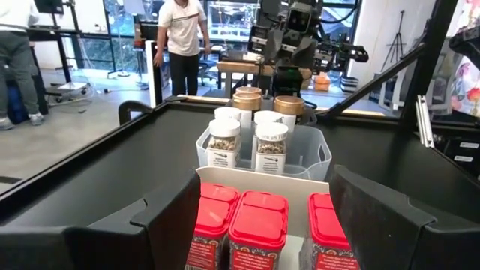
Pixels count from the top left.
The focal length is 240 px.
The gripper's remaining advance to be level with the red-lidded spice box located at (257, 231) is 0.065 m.
In the plane at right angles to the fingers, the tool must move to align with the red spice box located at (325, 252) by 0.059 m right and 0.102 m down.
Right now, the tan-lidded jar located at (289, 104) is 0.356 m from the gripper tips.
From the hand camera's perspective, the red-lidded spice box located at (257, 231) is offset from the gripper centerline by 0.086 m down.
